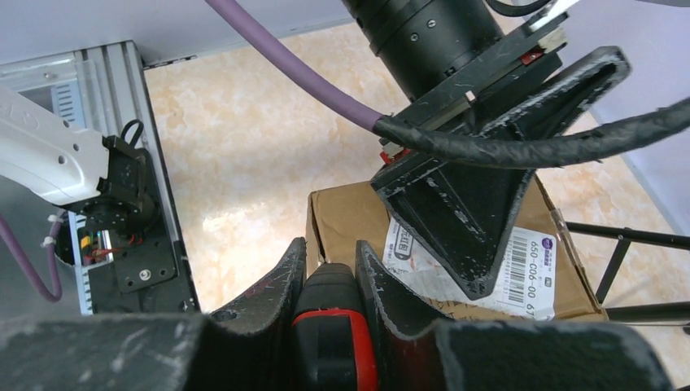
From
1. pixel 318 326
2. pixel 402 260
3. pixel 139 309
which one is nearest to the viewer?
pixel 318 326

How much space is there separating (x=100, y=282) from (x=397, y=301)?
486 millimetres

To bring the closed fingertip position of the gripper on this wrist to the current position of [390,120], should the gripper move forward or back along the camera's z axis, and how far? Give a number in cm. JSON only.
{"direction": "back", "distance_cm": 3.6}

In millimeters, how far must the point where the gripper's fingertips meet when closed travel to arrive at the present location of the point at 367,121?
58

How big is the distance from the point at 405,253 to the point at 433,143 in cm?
15.1

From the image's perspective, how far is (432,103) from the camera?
162 millimetres

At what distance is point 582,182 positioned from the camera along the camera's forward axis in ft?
1.856

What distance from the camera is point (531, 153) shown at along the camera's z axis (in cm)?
10.4

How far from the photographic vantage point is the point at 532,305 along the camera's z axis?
0.823ft

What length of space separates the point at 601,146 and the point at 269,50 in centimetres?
10.5

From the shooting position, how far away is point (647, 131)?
0.315ft

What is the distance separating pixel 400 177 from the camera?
14.8 cm

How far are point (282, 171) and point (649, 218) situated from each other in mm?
583

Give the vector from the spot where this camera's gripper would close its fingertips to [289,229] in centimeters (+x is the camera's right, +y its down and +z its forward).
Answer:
(-7.5, 2.3, 34.5)

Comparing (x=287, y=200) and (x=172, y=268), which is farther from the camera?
(x=287, y=200)

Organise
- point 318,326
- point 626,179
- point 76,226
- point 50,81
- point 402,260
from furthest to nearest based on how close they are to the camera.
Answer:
point 626,179 → point 50,81 → point 76,226 → point 402,260 → point 318,326

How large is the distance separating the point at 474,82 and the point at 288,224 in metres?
0.380

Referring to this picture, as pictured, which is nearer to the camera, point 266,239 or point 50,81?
point 266,239

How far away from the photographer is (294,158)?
534 millimetres

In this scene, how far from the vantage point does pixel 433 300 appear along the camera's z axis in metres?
0.244

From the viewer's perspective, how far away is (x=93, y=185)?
32.7cm

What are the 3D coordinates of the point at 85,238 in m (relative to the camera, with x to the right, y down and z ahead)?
(-0.340, 0.053, 0.455)

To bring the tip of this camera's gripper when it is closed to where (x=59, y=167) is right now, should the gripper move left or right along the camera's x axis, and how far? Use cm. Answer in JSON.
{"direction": "left", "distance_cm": 24.3}

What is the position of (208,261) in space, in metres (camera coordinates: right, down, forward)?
(-0.182, 0.085, 0.469)

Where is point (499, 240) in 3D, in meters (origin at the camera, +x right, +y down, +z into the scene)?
(0.071, 0.020, 0.161)

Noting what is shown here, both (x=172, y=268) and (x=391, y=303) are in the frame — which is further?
(x=172, y=268)

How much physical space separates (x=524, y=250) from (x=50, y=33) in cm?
69.5
